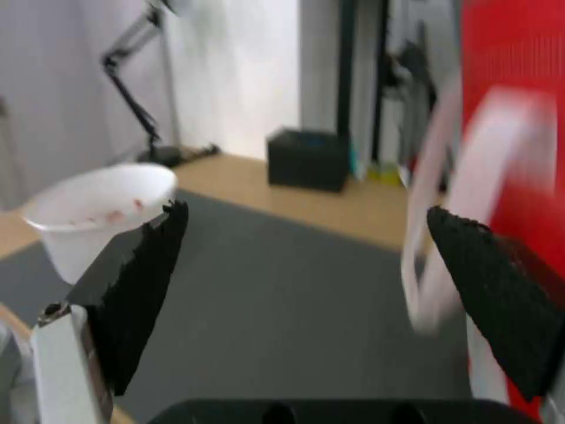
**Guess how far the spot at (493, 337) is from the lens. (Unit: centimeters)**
9.2 centimeters

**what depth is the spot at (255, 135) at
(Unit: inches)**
37.8 inches

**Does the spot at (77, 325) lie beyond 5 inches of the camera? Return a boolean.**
False

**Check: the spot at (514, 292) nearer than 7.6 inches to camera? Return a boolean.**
True

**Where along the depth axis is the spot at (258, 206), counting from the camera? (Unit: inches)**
26.6 inches

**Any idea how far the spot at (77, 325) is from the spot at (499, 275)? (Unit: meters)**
0.117 meters

